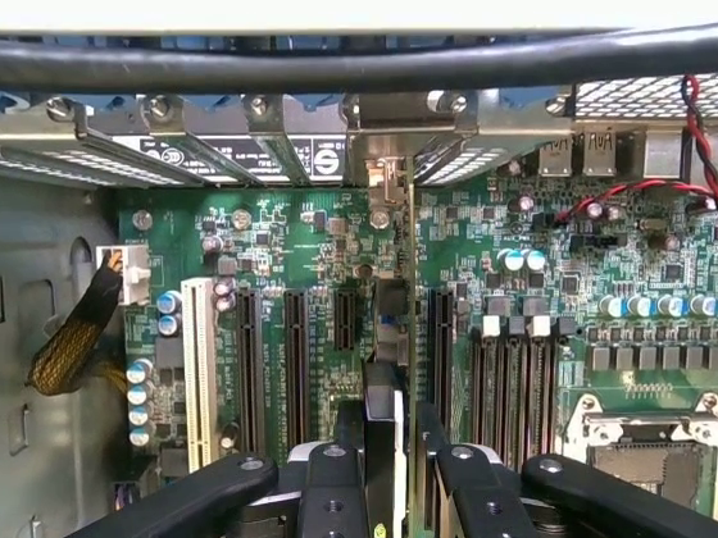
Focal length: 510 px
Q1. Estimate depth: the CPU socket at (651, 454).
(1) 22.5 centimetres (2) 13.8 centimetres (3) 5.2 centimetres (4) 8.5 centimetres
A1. 1

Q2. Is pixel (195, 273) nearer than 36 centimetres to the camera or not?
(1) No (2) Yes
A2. 2

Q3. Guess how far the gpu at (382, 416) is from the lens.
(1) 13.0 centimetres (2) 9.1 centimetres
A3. 1

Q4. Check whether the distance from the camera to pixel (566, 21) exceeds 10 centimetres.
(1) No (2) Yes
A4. 1

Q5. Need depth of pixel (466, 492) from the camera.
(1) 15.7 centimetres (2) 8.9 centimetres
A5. 2

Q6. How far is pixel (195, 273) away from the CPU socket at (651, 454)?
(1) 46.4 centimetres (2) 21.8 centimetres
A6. 2

